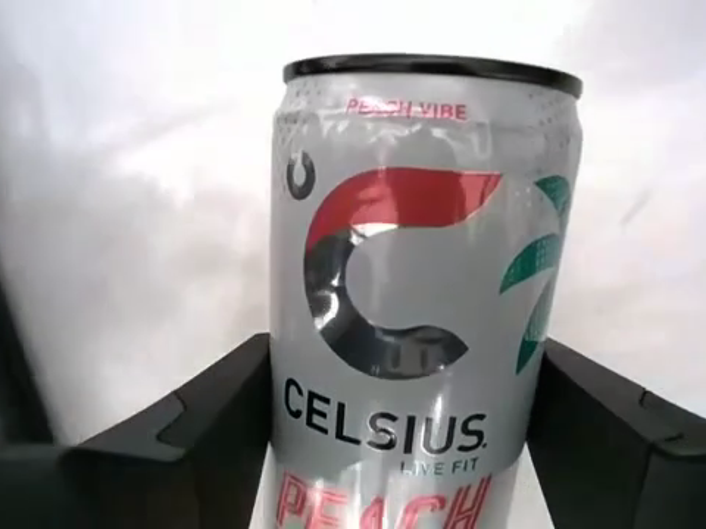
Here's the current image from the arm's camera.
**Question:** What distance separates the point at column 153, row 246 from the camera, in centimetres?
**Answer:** 15.0 cm

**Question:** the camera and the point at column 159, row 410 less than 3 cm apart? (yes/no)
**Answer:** No

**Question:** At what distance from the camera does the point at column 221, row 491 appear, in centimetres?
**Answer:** 6.7 cm

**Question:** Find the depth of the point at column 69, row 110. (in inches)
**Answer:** 5.8 in

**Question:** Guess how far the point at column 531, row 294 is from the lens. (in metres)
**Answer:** 0.076 m

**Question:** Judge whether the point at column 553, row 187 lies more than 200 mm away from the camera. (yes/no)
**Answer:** No

